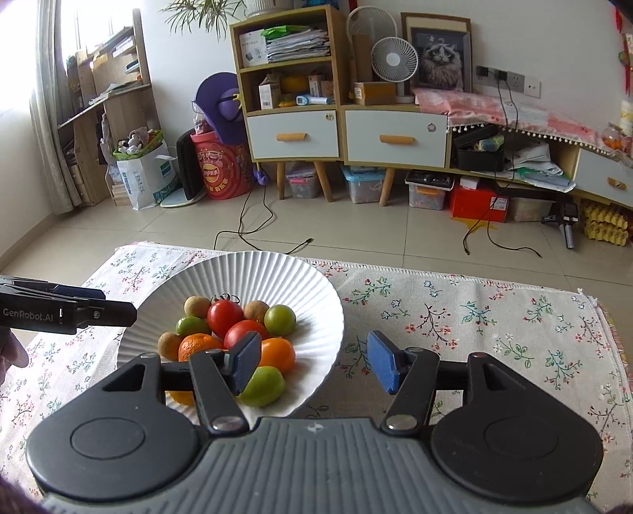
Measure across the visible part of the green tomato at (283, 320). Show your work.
Real size: about 2.7 cm
Endpoints: (264, 320), (296, 320)
Size in pixels = 296 - 264 = 32 px
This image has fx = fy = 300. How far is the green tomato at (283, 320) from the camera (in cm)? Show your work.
Depth = focal length * real size / size in pixels = 300 * 2.7 / 32 = 25.3 cm
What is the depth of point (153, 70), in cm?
121.2
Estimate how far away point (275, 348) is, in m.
0.206
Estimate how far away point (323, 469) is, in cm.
4.3
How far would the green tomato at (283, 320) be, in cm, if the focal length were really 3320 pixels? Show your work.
Depth = focal length * real size / size in pixels = 3320 * 2.7 / 32 = 280.1 cm
